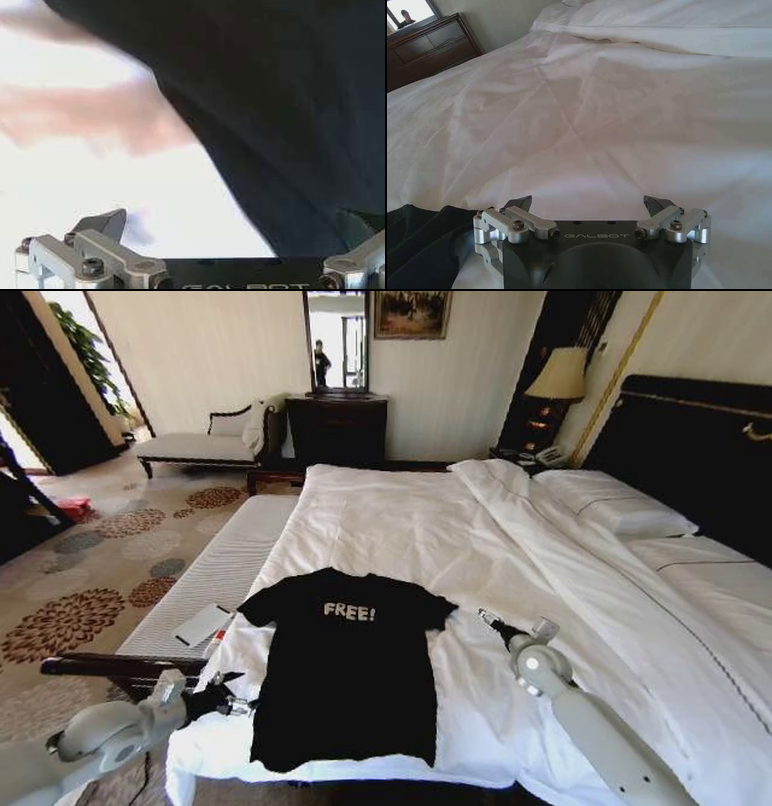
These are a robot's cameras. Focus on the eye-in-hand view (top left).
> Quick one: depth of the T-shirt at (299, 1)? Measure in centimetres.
Approximately 29.2 cm
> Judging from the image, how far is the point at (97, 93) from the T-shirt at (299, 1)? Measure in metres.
Approximately 0.142 m
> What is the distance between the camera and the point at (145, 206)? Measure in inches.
Approximately 9.1 in
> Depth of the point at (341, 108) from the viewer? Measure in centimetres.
Approximately 26.9 cm
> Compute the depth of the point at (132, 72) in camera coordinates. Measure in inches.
Approximately 10.6 in
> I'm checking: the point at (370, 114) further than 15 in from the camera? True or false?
False
